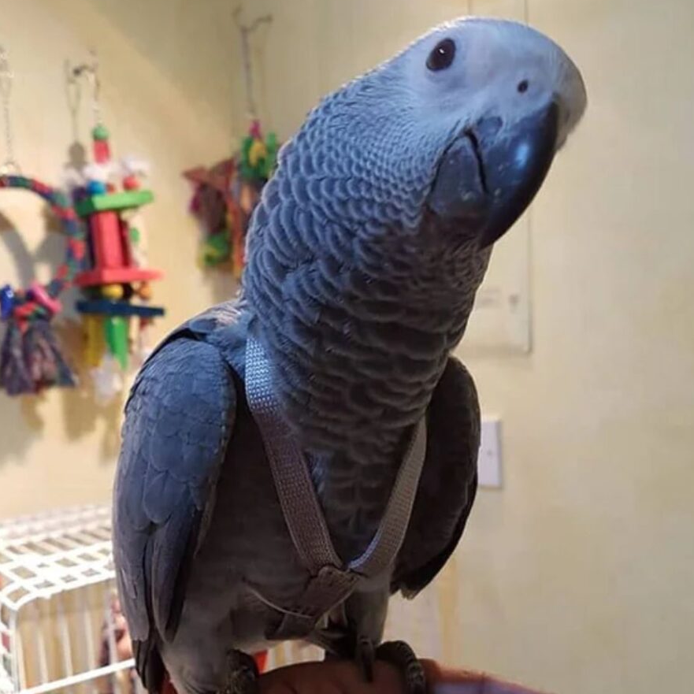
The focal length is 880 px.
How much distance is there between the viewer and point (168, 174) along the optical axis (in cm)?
177

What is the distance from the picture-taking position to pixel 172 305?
1.78 meters

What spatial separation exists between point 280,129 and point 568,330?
30.8 inches

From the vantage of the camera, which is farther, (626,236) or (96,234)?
(96,234)

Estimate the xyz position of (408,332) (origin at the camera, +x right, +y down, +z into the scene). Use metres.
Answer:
(0.05, -0.01, 0.73)

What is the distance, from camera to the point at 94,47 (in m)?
1.66

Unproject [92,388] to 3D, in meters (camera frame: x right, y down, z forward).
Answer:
(-0.48, 0.08, 1.64)

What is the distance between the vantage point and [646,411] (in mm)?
1299

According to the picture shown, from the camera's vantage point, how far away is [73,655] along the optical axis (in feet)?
5.00

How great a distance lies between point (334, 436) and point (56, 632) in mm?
999

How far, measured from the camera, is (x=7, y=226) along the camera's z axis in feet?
5.01

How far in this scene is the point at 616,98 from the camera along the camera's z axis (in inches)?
50.8

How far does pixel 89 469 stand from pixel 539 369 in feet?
2.81

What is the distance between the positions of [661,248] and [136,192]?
898 millimetres

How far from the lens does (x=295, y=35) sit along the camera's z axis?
1.76 meters

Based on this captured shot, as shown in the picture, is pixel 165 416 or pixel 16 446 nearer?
pixel 165 416

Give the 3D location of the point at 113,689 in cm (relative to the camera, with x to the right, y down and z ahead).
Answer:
(-37, 55, 137)

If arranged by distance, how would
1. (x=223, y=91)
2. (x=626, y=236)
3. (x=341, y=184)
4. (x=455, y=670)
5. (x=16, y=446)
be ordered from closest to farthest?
1. (x=341, y=184)
2. (x=455, y=670)
3. (x=626, y=236)
4. (x=16, y=446)
5. (x=223, y=91)

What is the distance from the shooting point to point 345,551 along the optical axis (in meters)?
0.81

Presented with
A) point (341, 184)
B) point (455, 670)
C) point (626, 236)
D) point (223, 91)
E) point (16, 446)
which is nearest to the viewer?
point (341, 184)

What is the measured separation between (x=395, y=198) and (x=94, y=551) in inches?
36.5

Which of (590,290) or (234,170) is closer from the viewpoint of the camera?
(590,290)

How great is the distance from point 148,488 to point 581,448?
79 centimetres
